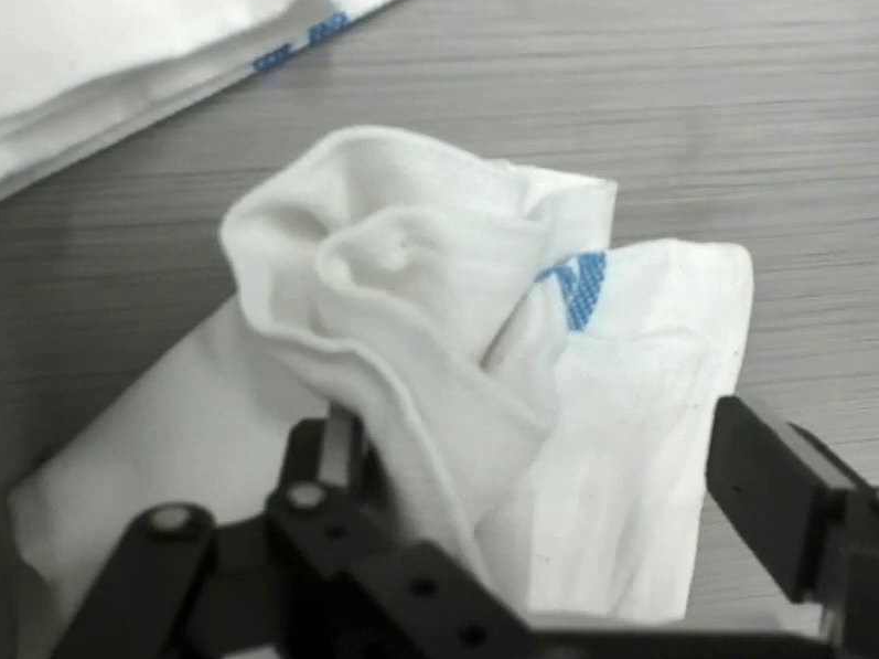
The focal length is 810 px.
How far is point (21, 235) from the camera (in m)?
0.194
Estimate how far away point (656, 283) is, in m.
0.200
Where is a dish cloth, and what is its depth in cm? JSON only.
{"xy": [525, 351], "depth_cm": 16.1}
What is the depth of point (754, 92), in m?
0.211
